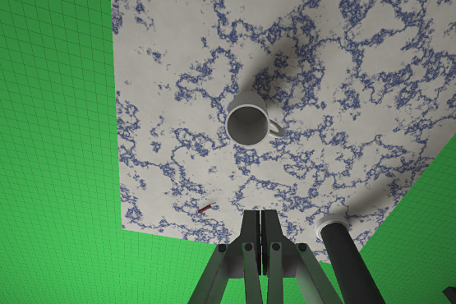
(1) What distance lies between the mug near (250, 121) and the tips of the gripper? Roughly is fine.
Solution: 28 centimeters
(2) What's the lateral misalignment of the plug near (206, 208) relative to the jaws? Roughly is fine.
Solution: Left: 12 centimeters
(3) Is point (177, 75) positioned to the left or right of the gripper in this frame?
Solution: Left
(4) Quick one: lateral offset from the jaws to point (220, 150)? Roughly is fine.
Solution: Left: 8 centimeters
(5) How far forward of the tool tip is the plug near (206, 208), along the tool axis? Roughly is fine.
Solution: 27 centimeters
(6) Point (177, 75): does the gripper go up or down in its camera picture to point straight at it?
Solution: Up
